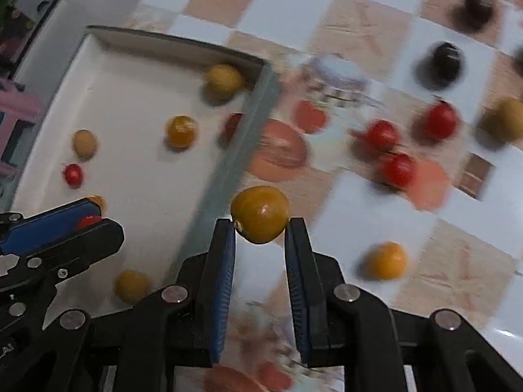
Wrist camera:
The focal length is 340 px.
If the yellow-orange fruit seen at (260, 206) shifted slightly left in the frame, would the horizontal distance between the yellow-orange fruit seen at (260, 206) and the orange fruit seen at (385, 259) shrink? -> no
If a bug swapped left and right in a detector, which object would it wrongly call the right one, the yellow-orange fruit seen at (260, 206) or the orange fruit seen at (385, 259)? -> the yellow-orange fruit
